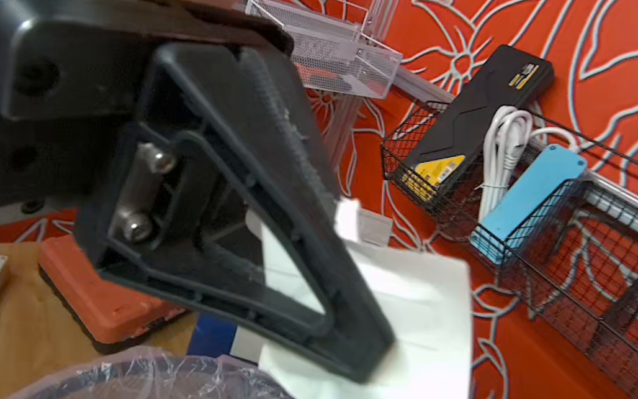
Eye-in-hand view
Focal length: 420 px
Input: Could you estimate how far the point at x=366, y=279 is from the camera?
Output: 10.0 centimeters
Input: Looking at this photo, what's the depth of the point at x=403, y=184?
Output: 61.4 centimeters
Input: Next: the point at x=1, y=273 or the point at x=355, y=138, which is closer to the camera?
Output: the point at x=1, y=273
